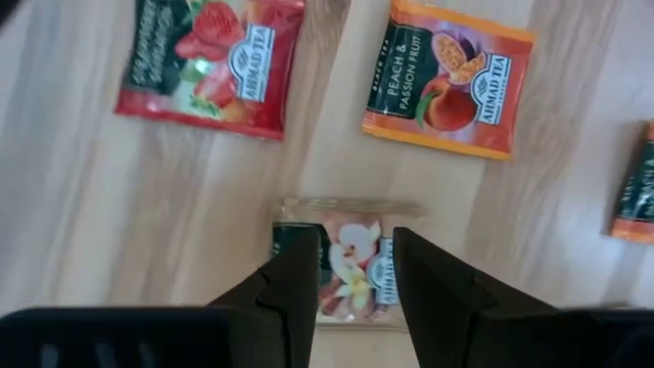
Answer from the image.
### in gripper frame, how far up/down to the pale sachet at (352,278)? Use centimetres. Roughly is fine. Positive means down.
4

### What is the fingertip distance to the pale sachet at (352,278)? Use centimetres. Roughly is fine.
6

